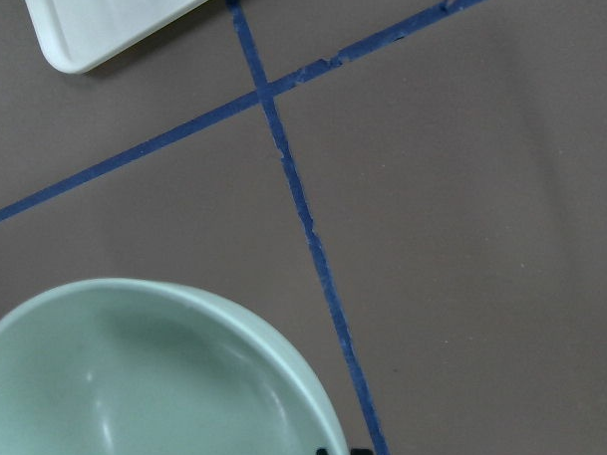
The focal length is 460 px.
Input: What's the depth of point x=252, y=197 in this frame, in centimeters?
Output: 34.2 centimeters
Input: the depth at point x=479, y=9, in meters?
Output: 0.278 meters
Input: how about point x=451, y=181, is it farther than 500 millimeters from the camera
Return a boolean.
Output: false
